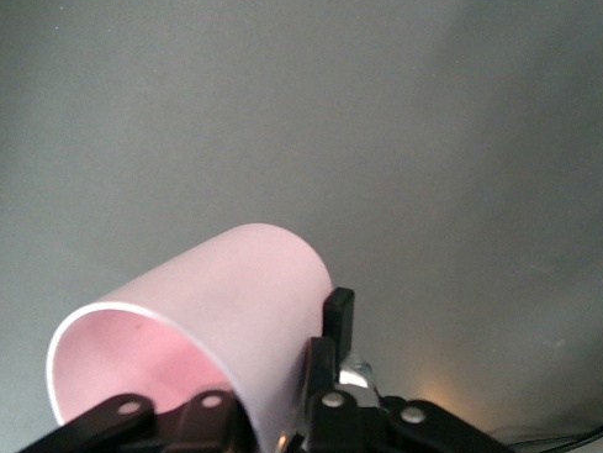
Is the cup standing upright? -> No, it's tipped over
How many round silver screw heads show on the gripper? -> Four
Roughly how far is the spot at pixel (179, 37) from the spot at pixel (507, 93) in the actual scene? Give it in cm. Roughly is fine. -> 34
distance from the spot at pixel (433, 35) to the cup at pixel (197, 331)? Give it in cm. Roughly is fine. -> 43
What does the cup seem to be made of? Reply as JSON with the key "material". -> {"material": "plastic"}
